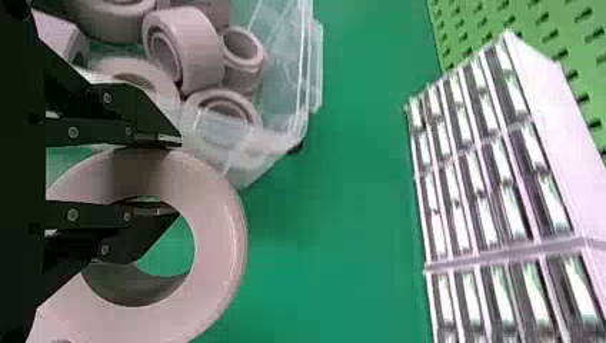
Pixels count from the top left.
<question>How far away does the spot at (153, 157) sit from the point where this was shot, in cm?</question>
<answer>It's 14.8 centimeters away.</answer>
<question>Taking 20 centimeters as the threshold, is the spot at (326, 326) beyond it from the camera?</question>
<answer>Yes</answer>
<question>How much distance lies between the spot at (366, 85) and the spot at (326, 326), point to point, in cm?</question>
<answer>They're about 44.7 centimeters apart.</answer>
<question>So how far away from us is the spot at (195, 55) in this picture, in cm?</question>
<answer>Depth: 33.8 centimeters.</answer>
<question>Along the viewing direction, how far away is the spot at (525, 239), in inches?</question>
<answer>I'd say 14.6 inches.</answer>
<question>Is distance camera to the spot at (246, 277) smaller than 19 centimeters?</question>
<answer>No</answer>
